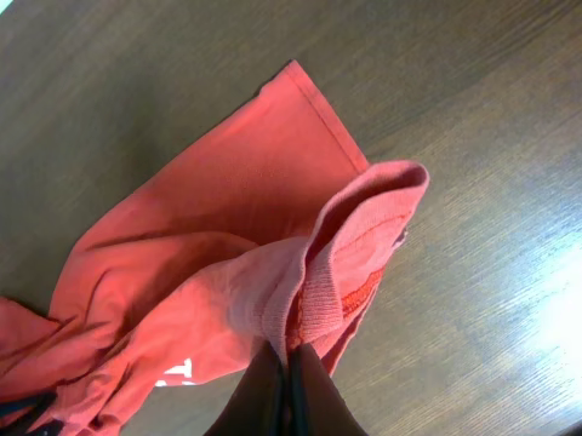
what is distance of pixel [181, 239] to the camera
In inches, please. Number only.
16.6
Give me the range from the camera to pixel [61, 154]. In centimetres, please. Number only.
46.3
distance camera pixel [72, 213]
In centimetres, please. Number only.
46.2
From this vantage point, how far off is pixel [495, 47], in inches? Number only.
14.6
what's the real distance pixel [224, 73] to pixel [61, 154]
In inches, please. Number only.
8.8
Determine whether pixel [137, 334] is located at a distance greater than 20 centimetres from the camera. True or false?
True
